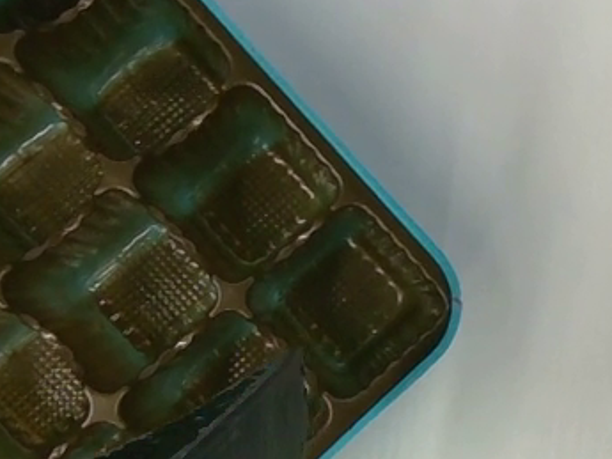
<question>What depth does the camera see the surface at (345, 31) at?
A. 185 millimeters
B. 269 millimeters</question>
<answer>B.</answer>
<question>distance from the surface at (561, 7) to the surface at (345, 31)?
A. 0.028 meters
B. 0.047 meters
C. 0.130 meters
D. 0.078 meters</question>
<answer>D.</answer>
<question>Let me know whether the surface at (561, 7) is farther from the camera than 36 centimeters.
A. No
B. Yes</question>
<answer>A.</answer>
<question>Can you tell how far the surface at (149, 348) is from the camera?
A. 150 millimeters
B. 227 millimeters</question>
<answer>B.</answer>
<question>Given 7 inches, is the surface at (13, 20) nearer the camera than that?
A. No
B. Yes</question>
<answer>A.</answer>
